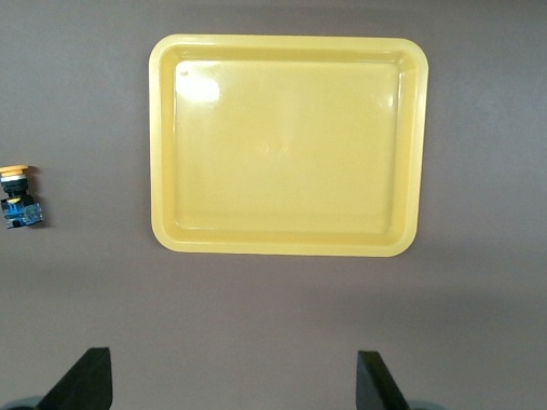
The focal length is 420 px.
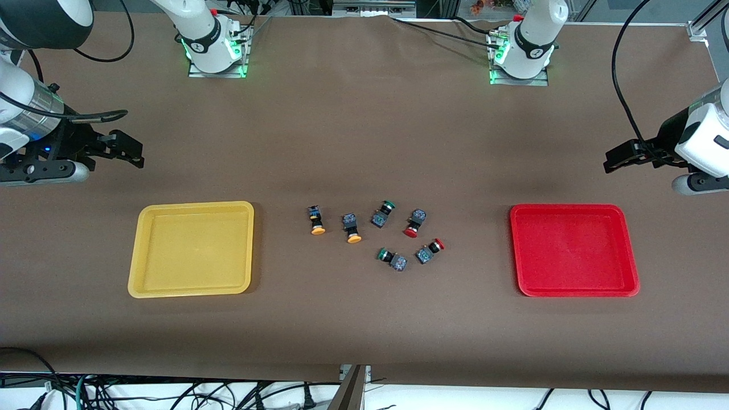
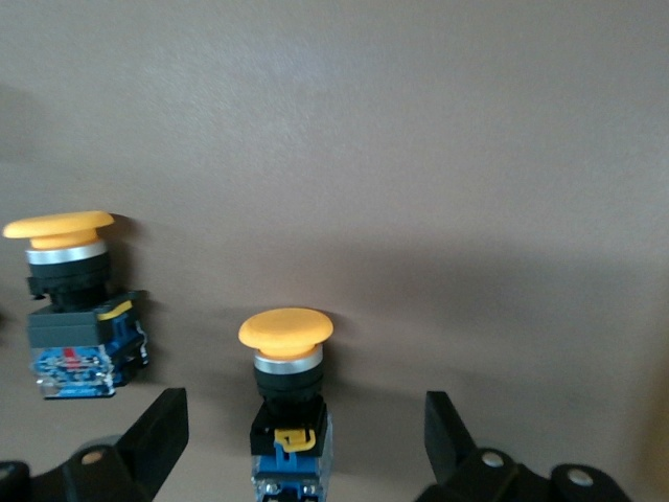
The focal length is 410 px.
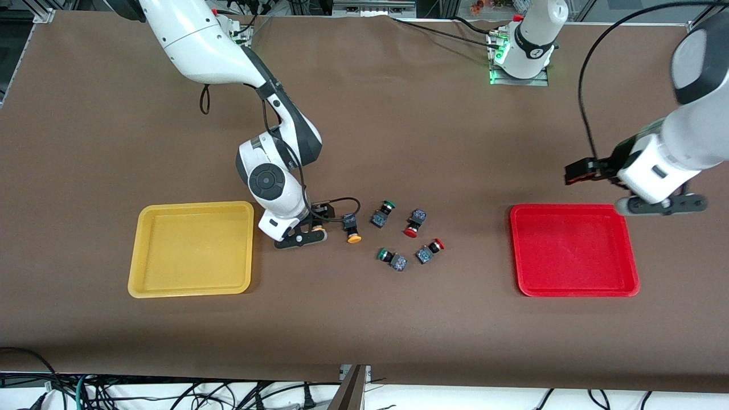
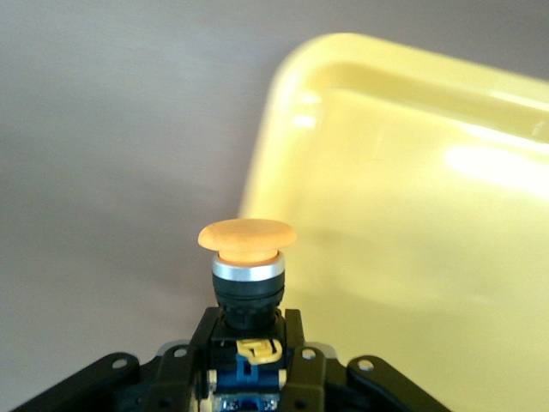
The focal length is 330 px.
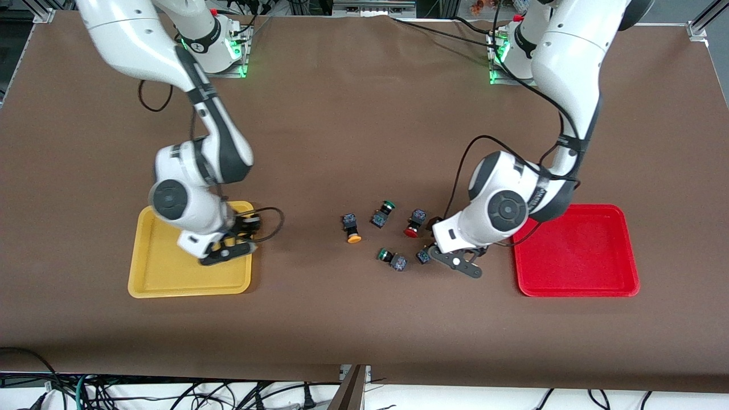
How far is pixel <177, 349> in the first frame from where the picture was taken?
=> 57.6 cm
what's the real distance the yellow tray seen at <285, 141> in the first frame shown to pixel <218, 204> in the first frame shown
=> 11.9 cm
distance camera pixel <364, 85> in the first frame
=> 52.5 cm
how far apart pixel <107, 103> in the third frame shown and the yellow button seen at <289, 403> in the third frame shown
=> 15.3 cm
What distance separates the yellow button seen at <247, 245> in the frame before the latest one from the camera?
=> 12.5 cm
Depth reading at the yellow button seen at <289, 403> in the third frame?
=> 16.4 cm
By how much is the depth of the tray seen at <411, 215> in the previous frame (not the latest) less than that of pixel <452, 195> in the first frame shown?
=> 32.6 cm
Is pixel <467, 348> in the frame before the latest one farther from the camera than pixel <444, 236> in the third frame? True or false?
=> true
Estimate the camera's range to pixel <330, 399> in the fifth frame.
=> 10.6 cm
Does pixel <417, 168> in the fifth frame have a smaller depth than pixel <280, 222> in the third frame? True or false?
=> false
